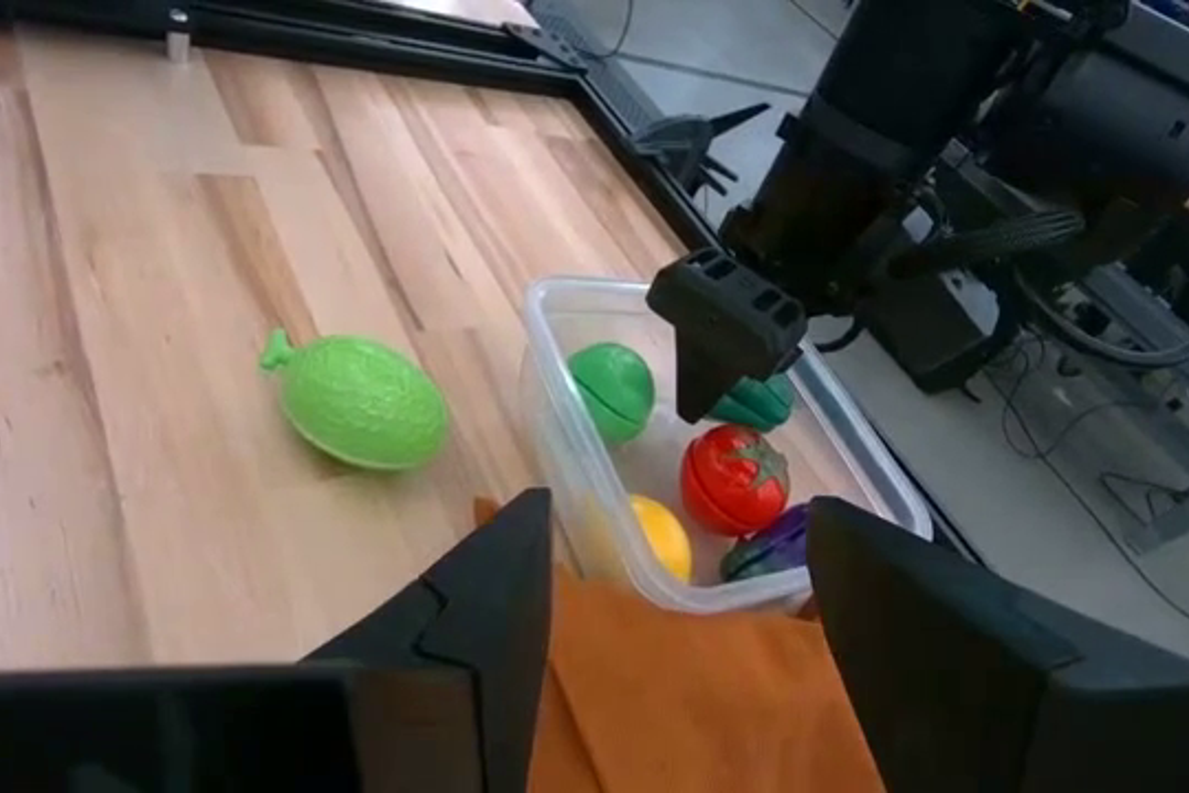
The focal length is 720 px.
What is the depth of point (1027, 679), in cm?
6.1
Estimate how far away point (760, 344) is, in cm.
25.5
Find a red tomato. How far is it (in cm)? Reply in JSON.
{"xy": [734, 476], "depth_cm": 33.6}
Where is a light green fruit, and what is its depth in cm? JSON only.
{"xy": [357, 402], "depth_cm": 28.6}
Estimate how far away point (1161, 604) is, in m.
2.26
